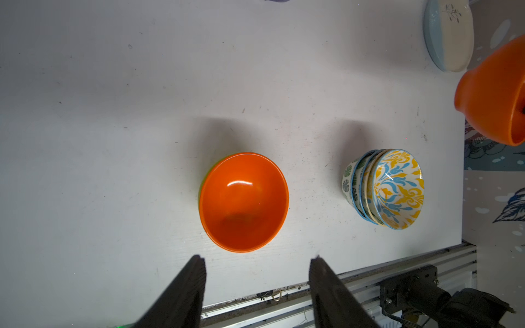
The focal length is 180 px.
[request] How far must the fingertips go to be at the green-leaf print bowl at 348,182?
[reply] It measures 27.5 centimetres.
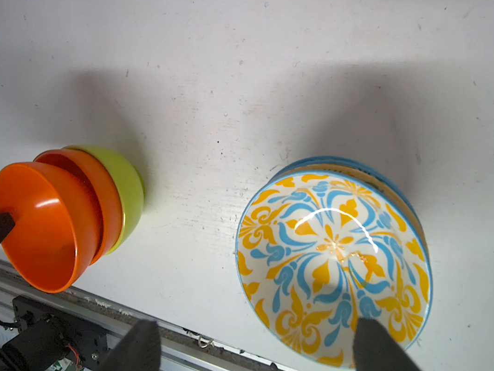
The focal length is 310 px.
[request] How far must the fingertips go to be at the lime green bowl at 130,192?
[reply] It measures 25.4 centimetres.
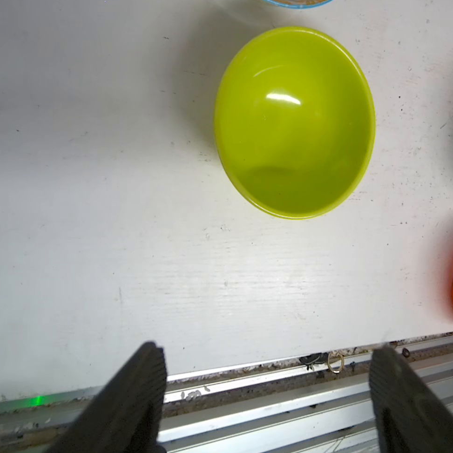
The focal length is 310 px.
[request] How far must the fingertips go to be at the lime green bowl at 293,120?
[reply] It measures 17.4 centimetres.
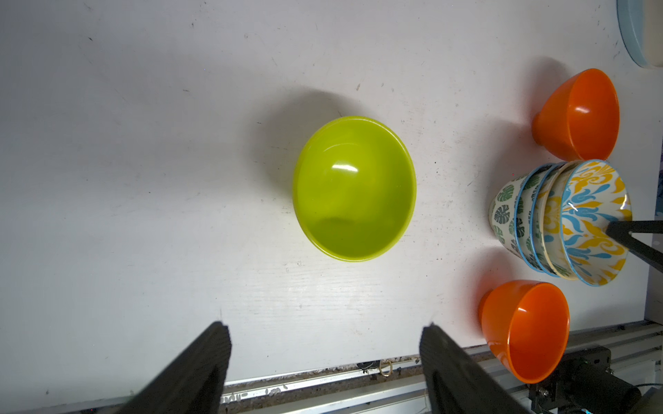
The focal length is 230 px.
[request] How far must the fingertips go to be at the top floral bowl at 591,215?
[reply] It measures 35.8 centimetres.
